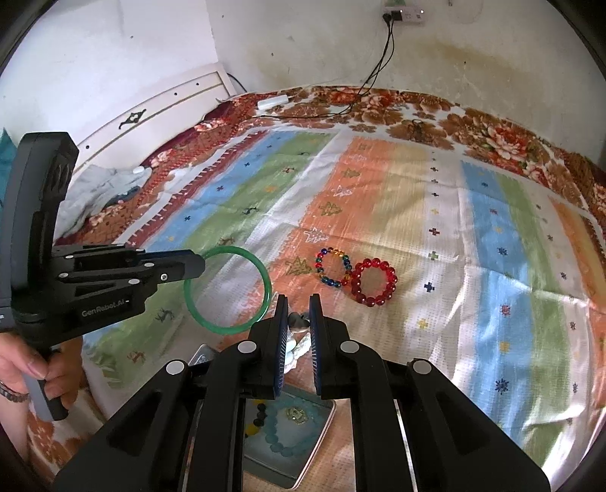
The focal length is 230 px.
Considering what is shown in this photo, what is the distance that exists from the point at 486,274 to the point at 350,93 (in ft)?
2.90

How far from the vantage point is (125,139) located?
0.67m

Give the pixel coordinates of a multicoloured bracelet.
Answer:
(333, 267)

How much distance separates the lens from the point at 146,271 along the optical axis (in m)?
0.12

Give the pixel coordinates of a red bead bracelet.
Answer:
(373, 282)

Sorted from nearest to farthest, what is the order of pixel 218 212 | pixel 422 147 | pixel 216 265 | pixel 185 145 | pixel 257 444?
pixel 257 444, pixel 216 265, pixel 218 212, pixel 422 147, pixel 185 145

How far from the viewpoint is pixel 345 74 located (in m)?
0.80

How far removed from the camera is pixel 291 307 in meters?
0.30

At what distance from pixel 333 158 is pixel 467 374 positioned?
52.5cm

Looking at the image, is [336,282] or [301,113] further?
[301,113]

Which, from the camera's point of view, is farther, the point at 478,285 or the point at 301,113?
the point at 301,113

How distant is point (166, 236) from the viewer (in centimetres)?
42.5

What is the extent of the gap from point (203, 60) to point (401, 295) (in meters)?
1.38

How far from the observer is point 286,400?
0.21m

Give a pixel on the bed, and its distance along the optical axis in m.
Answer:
[492,235], 0.324 m

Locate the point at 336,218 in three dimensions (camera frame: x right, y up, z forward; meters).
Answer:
(0.060, 0.051, 0.402)

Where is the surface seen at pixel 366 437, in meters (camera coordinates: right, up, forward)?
(0.016, -0.046, 0.041)

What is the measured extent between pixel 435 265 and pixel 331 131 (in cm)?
54.0

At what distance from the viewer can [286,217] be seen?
419mm

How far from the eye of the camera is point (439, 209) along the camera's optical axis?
0.38 meters
